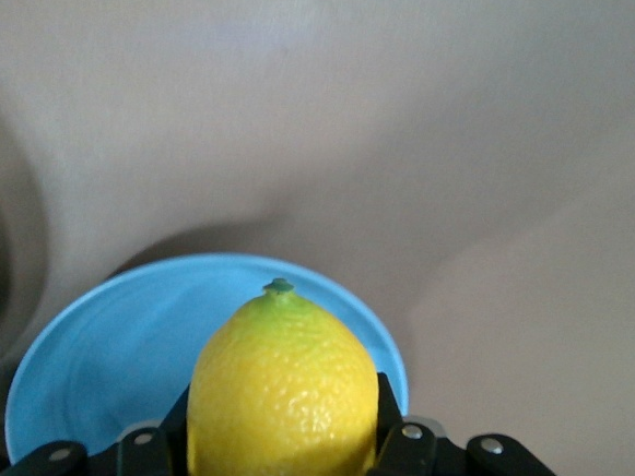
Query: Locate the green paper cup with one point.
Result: green paper cup not found
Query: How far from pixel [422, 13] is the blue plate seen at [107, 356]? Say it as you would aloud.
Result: twenty-two centimetres
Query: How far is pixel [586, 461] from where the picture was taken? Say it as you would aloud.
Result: thirty-one centimetres
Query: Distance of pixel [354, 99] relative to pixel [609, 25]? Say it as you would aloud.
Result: thirteen centimetres
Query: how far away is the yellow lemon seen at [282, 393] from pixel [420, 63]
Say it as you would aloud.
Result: sixteen centimetres
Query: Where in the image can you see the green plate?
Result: green plate not visible
